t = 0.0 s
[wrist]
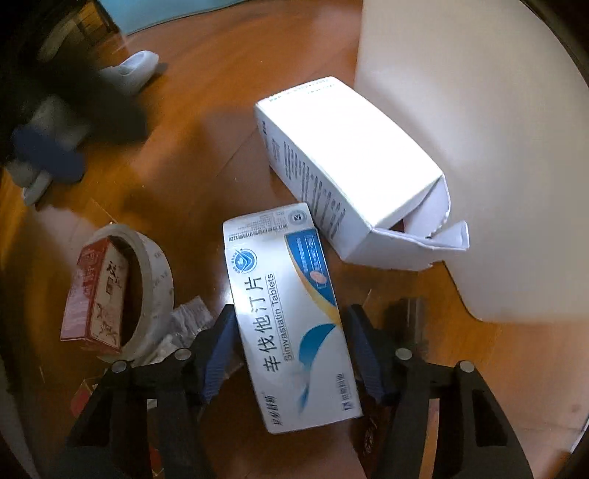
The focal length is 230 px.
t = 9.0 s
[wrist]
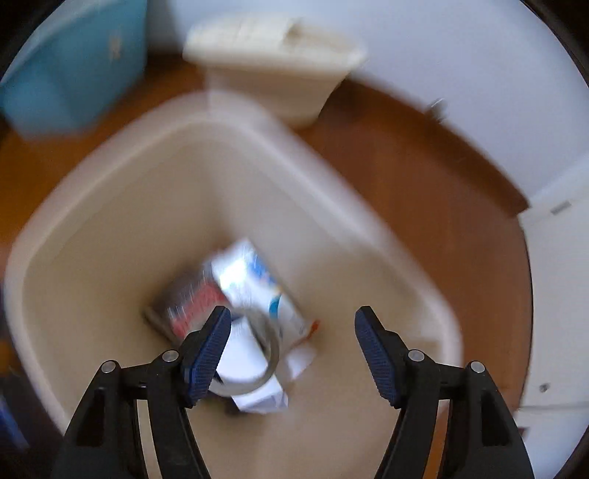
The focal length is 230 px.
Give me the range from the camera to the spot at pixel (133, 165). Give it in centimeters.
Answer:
9.8 cm
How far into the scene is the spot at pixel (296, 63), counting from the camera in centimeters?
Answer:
25.4 cm
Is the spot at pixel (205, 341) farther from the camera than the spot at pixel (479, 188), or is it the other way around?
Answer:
the spot at pixel (479, 188)
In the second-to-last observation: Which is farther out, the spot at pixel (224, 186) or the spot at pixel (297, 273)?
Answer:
the spot at pixel (224, 186)
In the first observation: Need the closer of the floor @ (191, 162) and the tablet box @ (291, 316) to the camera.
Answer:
the tablet box
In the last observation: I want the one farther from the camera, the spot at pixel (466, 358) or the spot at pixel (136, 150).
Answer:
the spot at pixel (466, 358)
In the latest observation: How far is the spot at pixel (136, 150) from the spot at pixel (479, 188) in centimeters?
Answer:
89.0 cm
